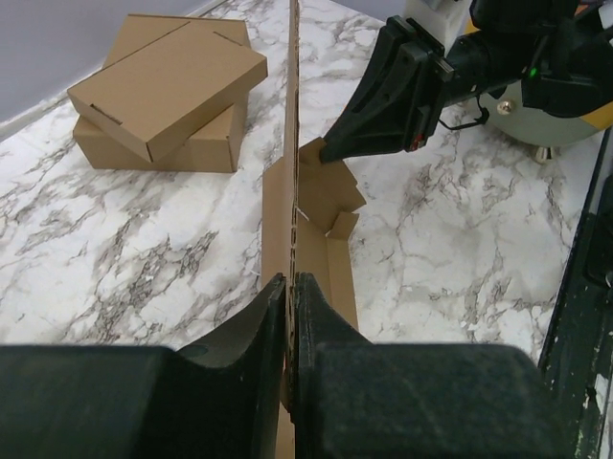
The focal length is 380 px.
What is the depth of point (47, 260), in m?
0.41
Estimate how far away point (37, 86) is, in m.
0.54
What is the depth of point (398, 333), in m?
0.40
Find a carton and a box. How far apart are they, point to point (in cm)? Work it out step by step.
Carton: pixel (311, 198), depth ~ 39.4 cm
Box: pixel (149, 99), depth ~ 42.3 cm
Difference across the image ~ 21.7 cm
Depth difference = 42.3 - 39.4 = 2.9 cm
Straight-line distance = sqrt(difference across the image**2 + depth difference**2) = sqrt(21.7**2 + 2.9**2) = 21.9 cm
